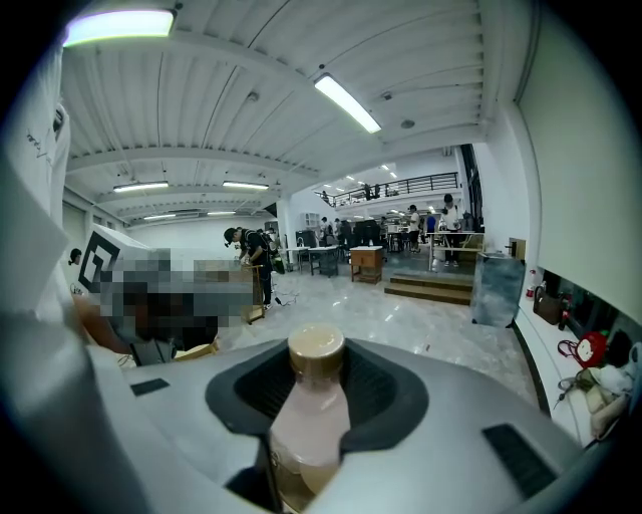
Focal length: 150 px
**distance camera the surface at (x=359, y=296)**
Around 250.9 cm.

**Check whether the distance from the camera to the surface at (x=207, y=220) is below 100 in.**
No.

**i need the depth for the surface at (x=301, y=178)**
Around 382.3 cm.

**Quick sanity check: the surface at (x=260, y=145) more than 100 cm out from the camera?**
Yes.

